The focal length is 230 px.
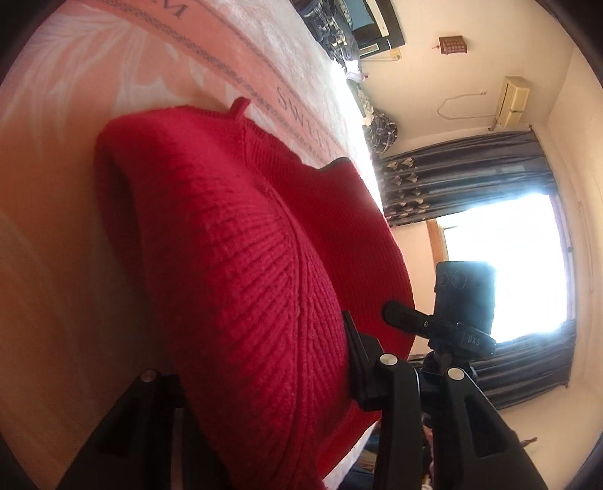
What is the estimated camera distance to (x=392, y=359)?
0.078m

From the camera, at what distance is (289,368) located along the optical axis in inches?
2.43

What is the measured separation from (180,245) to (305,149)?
0.279 meters

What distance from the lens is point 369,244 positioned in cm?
18.8

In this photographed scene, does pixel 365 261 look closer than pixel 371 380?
No

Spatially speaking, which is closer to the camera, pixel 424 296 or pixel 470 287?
pixel 470 287

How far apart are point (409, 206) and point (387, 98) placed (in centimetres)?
121.4

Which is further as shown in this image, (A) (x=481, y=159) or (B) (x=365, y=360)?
(A) (x=481, y=159)

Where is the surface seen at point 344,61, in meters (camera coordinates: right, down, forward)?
(0.249, -1.113, 0.954)

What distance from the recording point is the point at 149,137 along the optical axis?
0.224ft

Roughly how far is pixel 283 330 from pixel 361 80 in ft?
5.355

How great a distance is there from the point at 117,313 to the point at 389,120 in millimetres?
2525

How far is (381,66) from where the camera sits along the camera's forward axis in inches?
54.52

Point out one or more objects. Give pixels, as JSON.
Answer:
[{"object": "red knitted garment", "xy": [241, 249]}, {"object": "curtained window", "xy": [509, 256]}, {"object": "pink blanket", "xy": [68, 124]}]

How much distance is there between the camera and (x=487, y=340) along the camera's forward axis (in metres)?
0.149

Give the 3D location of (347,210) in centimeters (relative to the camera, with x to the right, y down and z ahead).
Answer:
(3.9, -3.9, 19.1)

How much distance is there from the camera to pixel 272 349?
0.061m

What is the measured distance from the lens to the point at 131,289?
0.267 feet
